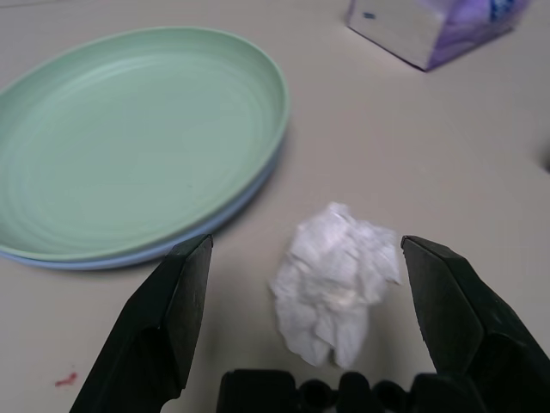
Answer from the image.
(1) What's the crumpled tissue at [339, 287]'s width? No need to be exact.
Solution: 4 centimeters
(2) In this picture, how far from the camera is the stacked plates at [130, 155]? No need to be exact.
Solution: 21 centimeters
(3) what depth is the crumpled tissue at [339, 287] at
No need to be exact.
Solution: 15 centimeters
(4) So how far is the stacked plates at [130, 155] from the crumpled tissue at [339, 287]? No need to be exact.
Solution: 15 centimeters
